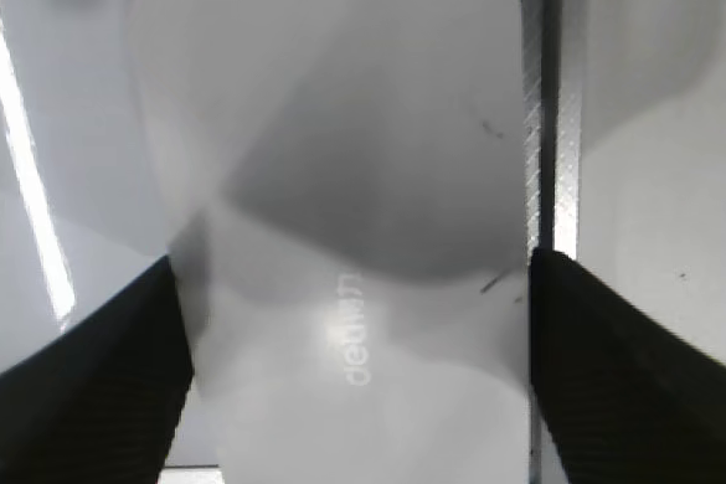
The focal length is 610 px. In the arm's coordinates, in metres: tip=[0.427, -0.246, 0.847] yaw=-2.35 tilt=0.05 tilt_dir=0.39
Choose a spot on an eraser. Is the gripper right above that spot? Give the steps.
Eraser: pixel (338, 200)
Going straight down, the gripper lands at: (360, 291)
Error right in the picture ≈ -0.003 m
Error up in the picture ≈ 0.026 m
Picture right, in the arm's axes = (cos(yaw), sin(yaw)) = (cos(-2.35), sin(-2.35)) = (-0.703, -0.711)
Picture up, in the arm's axes = (-sin(yaw), cos(yaw)) = (0.711, -0.703)
Move = error right × picture right + error up × picture up = -0.003 × (-0.703, -0.711) + 0.026 × (0.711, -0.703) = (0.021, -0.016) m
Goal = tip + move = (0.427, -0.246) + (0.021, -0.016) = (0.448, -0.262) m
Distance to move = √(0.021² + (-0.016)²) = 0.026 m
Lined up (within 0.02 m)? 0.026 ≥ 0.02, so no
